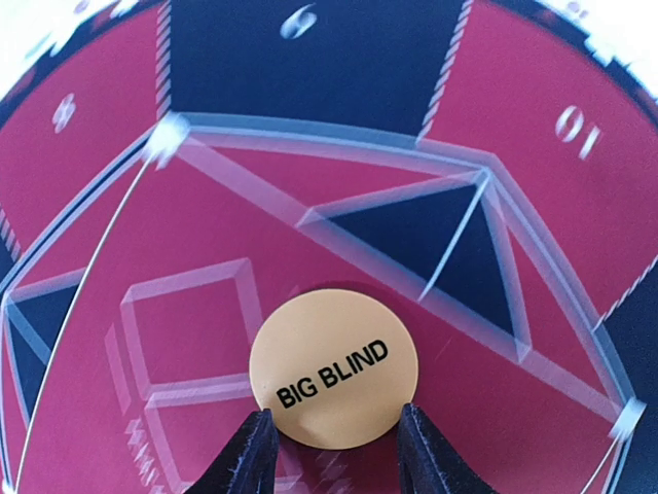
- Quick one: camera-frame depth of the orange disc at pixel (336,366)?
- 93 millimeters
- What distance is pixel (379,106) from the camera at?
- 109 millimeters
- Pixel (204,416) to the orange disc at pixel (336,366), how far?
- 48 millimeters
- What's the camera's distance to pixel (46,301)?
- 107 millimeters
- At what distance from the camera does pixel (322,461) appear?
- 95 millimeters
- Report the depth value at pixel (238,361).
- 100 millimeters
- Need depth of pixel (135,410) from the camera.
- 100 millimeters
